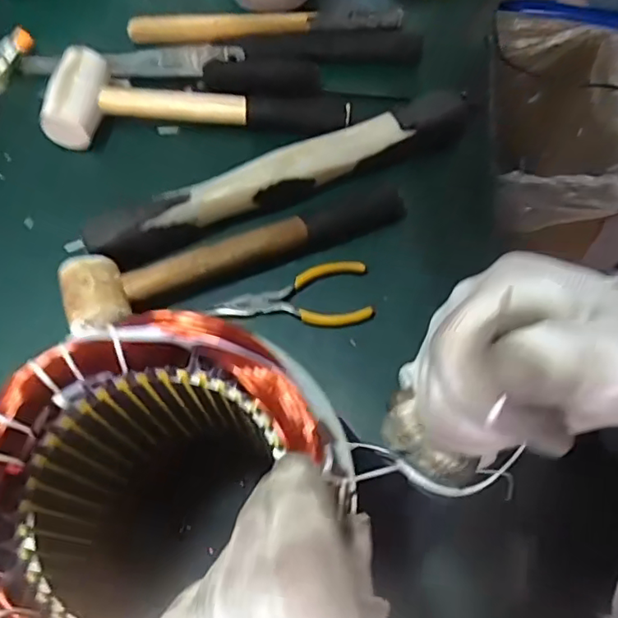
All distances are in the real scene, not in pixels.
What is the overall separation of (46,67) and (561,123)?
99.9 centimetres

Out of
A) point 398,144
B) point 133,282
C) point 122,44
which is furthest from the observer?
point 122,44

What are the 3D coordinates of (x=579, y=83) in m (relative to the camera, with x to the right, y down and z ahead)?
(0.517, -0.430, 1.075)

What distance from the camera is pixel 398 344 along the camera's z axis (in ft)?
1.319

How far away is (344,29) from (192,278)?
285mm

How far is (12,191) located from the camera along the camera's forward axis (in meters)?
0.491

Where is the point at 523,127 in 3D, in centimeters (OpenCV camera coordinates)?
(44.3, -37.5, 116.6)

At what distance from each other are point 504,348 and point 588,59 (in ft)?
3.491

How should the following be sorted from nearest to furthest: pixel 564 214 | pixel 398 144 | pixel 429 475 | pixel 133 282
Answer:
1. pixel 429 475
2. pixel 133 282
3. pixel 398 144
4. pixel 564 214

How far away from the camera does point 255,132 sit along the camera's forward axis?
493 millimetres

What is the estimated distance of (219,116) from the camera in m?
0.491

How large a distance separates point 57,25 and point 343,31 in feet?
1.072

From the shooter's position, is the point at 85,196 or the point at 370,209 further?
the point at 85,196

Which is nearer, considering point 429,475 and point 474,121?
point 429,475

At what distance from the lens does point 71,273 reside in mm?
401

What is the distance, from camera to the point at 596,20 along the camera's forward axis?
1.014 meters

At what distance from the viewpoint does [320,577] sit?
0.505ft

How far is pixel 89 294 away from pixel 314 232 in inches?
6.77

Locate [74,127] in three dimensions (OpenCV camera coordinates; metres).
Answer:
(-0.198, -0.153, 0.475)

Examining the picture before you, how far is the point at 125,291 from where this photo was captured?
16.13 inches

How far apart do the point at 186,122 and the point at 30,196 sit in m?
0.150

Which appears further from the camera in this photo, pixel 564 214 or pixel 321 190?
pixel 564 214

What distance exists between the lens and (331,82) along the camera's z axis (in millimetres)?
511
